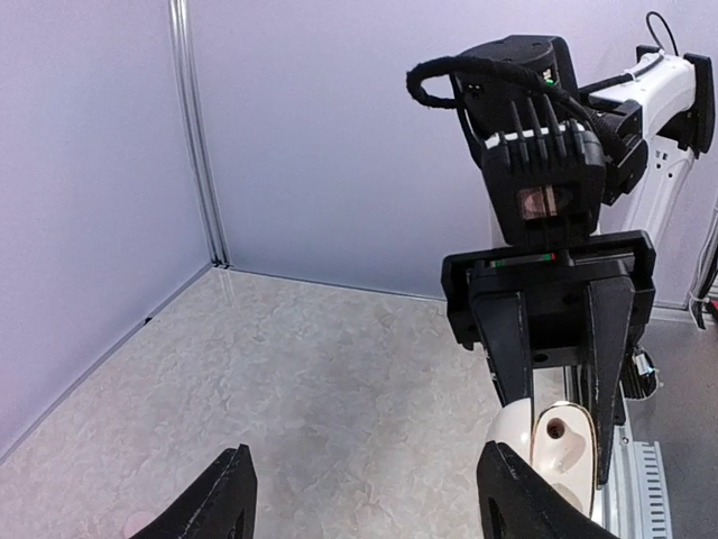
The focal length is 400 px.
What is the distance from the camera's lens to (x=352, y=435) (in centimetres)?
44.8

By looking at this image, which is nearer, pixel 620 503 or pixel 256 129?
pixel 620 503

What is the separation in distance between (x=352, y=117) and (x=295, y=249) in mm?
306

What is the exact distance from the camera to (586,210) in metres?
0.114

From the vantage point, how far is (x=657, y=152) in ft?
1.148

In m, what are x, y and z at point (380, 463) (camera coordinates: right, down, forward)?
(0.023, 0.217, 0.410)

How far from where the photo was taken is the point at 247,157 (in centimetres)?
75.5

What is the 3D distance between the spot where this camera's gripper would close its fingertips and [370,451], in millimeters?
367

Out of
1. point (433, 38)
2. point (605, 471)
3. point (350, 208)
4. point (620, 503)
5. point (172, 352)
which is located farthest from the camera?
point (350, 208)

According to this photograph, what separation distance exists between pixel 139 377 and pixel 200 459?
0.664ft

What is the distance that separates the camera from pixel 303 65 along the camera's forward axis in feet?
2.058

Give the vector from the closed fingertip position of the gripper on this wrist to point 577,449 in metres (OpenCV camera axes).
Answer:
(0.069, 0.007, 0.012)

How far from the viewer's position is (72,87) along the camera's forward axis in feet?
1.531

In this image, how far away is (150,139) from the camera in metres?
0.657

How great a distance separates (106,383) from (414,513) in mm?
494

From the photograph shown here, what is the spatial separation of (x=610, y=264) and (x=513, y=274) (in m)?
0.043

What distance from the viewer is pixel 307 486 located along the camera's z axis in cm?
38.6

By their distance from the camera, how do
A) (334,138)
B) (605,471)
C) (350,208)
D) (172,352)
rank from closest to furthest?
(605,471), (172,352), (334,138), (350,208)

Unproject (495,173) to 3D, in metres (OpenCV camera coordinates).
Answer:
(0.038, -0.027, 0.105)

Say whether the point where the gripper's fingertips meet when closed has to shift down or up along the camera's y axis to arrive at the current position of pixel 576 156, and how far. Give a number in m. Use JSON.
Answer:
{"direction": "up", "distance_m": 0.083}

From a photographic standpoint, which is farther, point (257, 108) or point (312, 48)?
point (257, 108)

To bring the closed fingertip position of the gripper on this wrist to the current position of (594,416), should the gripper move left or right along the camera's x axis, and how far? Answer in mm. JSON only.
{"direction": "right", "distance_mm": 82}

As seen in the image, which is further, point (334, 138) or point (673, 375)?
point (334, 138)

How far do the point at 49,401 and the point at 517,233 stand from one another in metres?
0.706

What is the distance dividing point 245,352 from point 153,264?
296 millimetres

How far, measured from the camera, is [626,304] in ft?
0.431

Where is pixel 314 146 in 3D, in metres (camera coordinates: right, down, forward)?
(-0.083, -0.225, 0.697)
